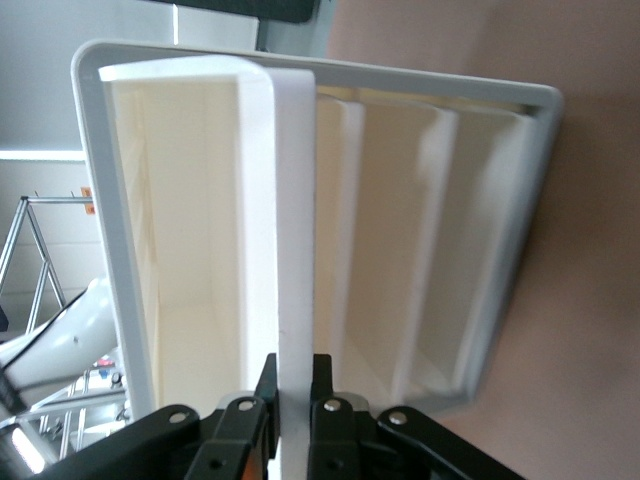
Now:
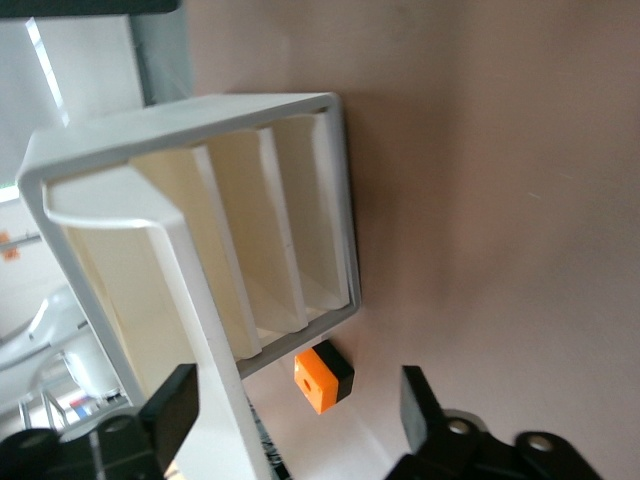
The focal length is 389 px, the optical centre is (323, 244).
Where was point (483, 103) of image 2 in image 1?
out of view
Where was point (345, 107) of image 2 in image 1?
[564, 117]
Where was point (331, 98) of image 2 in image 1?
[552, 97]
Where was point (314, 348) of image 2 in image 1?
hidden
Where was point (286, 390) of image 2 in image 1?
hidden
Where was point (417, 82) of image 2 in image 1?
out of view
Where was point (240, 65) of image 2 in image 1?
[395, 52]
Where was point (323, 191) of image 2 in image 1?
[484, 229]
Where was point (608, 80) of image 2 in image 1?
out of view
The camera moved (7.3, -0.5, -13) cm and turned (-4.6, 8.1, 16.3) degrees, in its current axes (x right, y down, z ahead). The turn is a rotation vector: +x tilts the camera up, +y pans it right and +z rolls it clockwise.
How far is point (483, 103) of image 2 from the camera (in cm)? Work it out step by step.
Match in image 1: out of view, so can't triangulate
Depth by eye ≈ 28.0 cm
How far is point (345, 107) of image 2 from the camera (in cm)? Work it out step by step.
Match in image 1: (564, 117)
Lens distortion: small
With the camera's turn undone = (564, 117) rotated by (4.6, -8.1, -16.3) degrees = (454, 38)
Shift in x = 454 − 345 = 109 px
Pixels from centre = 454 − 323 = 131 px
Depth = (focal length × move right − pixels from centre × move ahead) / shift = (389 × 7.3 − 131 × (-13)) / 109 = (2839.7 − (-1703)) / 109 = 4542.7 / 109 = 41.7 cm
